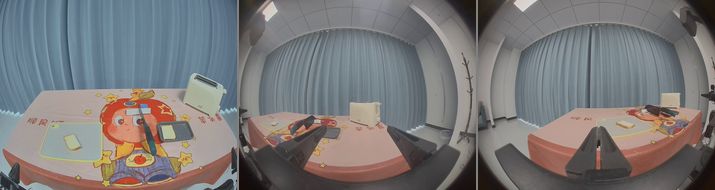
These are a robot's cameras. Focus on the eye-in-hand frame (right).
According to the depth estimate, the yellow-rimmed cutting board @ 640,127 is 0.8 ft from the camera.
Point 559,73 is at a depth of 4.1 ft.
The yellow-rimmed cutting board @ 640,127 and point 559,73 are 5.1 ft apart.
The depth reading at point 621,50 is 4.0 ft.
